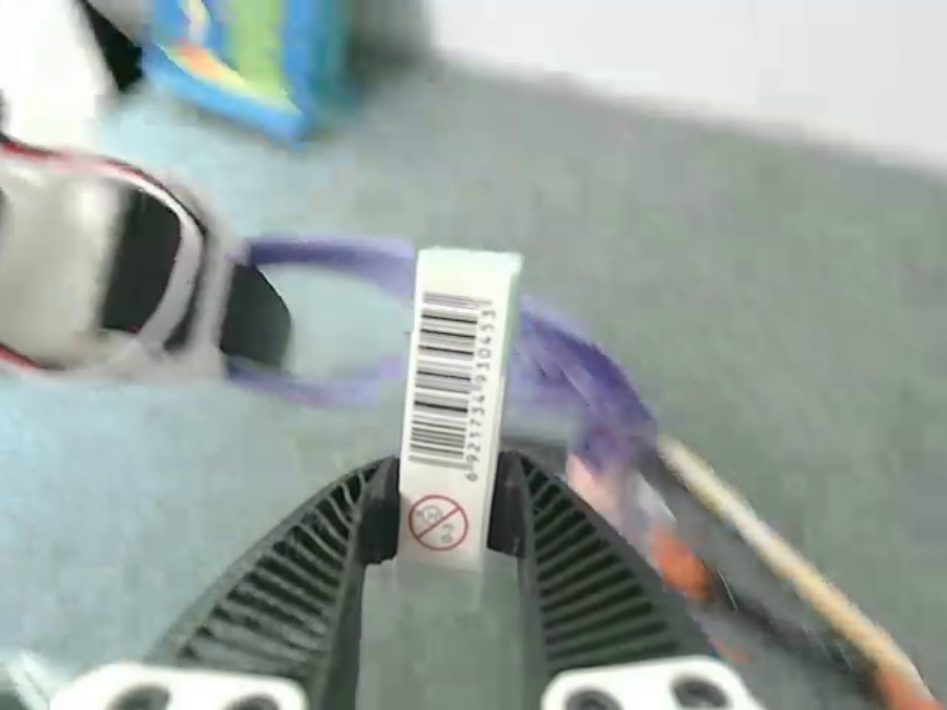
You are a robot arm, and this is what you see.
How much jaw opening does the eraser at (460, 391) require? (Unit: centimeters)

~1.7 centimeters.

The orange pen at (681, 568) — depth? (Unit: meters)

~0.296 meters.

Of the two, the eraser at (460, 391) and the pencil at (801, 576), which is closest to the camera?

The eraser.

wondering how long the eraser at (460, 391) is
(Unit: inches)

~2.3 inches.

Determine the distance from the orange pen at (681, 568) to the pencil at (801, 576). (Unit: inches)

~1.9 inches.

